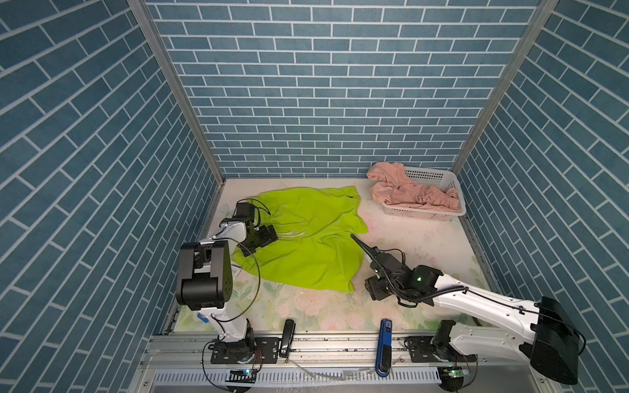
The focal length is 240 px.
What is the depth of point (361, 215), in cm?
109.5
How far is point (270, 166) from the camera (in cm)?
123.6
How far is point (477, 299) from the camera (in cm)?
49.0
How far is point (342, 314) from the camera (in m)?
0.828
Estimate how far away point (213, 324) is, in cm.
56.6
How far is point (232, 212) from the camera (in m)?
1.118
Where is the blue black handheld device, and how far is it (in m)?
(383, 364), 0.686 m
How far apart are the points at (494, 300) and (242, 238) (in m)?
0.616
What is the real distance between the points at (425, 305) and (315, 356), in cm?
41.1
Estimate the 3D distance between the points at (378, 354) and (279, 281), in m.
0.408
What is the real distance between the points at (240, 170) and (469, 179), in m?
1.128
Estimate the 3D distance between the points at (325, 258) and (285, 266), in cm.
15.5
